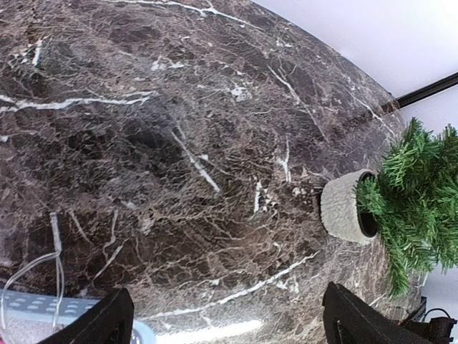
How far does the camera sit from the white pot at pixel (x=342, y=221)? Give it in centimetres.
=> 31.1
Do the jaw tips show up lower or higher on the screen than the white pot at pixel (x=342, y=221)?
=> lower
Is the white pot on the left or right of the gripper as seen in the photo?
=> right
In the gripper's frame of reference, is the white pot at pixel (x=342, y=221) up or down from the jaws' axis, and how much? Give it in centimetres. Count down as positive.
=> 10.1
